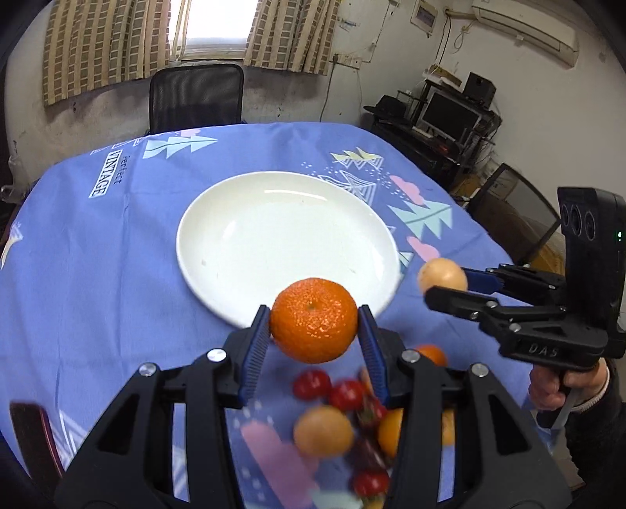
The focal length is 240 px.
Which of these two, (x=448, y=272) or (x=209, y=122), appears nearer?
(x=448, y=272)

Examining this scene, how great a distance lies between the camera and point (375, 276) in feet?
0.898

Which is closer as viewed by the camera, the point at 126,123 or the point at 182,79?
the point at 182,79

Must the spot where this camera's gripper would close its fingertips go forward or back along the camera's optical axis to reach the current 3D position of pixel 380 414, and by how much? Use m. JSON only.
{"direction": "forward", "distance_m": 0.021}

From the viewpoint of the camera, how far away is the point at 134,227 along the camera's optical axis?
0.250 m

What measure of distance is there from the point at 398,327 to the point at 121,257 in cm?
33.0

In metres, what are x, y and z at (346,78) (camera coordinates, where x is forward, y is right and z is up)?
(1.260, 0.215, 1.092)

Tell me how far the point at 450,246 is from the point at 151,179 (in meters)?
0.524

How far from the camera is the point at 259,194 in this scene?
1.080 ft

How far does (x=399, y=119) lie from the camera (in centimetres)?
132.5

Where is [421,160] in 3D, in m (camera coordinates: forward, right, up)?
(1.203, 0.616, 0.497)

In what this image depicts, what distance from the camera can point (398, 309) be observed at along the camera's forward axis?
265 mm

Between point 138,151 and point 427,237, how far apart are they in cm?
58.5

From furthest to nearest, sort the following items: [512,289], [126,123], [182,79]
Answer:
[126,123]
[182,79]
[512,289]

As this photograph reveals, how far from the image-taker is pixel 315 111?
4.435 ft

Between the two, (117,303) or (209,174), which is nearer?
(117,303)

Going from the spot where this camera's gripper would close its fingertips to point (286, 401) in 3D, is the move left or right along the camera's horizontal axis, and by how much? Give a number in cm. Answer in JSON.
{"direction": "left", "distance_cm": 2.2}

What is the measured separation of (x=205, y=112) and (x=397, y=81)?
135.6 cm

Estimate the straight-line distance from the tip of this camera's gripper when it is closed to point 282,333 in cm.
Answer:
2.7

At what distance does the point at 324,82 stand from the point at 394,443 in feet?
5.235

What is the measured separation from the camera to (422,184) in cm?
49.0

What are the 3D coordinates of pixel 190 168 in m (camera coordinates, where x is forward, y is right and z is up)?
(0.363, -0.212, 0.138)

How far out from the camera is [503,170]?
2.945ft

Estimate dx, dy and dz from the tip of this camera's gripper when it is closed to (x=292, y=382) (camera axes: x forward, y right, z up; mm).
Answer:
(55, -17, -82)

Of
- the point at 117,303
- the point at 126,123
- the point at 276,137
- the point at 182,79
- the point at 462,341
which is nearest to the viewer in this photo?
the point at 117,303

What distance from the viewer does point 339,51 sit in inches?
42.93

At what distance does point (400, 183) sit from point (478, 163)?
4.086ft
